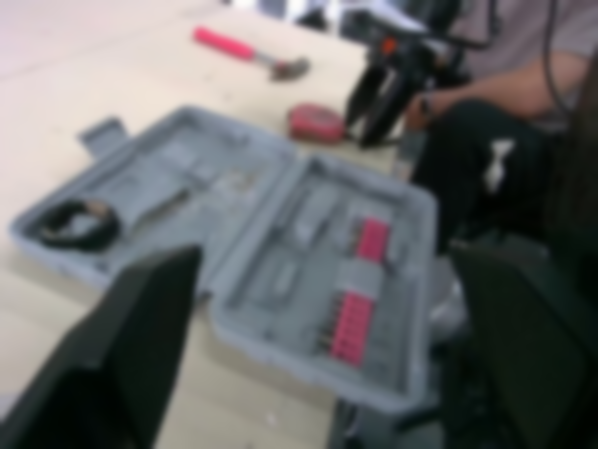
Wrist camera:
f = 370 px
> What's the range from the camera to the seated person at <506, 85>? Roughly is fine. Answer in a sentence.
It's roughly 79 cm from the lens.
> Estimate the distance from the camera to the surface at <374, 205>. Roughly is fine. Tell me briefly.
Roughly 29 cm.
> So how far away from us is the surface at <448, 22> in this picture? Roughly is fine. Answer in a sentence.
The depth is 31 cm.
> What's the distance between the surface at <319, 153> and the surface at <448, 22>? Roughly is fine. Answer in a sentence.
It comes to 15 cm.
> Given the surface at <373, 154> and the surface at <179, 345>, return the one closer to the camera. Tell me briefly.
the surface at <179, 345>
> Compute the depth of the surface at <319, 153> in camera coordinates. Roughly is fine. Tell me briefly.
33 cm or so.
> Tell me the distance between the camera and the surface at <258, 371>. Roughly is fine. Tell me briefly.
Roughly 20 cm.
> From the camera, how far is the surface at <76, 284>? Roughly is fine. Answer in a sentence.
The depth is 21 cm.
